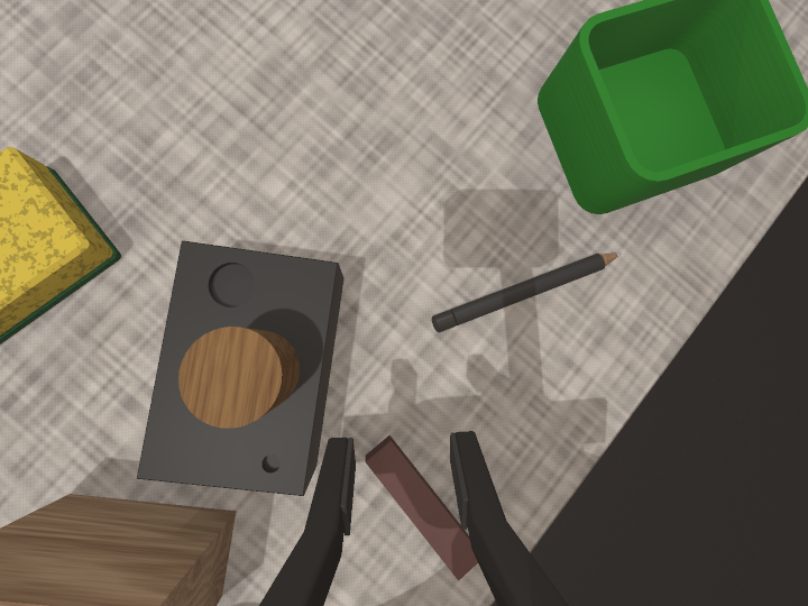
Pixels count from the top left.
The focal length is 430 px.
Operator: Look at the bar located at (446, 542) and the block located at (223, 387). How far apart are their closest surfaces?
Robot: ~2 cm.
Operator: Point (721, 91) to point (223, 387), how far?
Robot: ~28 cm.
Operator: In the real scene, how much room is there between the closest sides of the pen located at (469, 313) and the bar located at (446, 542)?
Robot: ~6 cm.
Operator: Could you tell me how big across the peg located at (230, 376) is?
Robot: ~3 cm.
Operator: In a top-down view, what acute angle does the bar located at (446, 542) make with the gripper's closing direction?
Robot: ~54 deg.
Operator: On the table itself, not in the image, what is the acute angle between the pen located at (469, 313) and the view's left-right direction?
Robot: ~21 deg.
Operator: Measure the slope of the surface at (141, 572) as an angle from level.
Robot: ~90 deg.
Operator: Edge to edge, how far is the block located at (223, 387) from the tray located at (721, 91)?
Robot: ~13 cm.
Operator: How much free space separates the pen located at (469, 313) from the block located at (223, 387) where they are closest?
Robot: ~5 cm.
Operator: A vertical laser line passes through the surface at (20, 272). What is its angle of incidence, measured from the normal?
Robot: ~0 deg.
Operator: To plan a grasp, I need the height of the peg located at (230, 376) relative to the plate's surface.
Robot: ~4 cm.
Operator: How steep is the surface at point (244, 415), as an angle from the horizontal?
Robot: ~0 deg.
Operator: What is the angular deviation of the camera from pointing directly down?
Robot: ~7 deg.
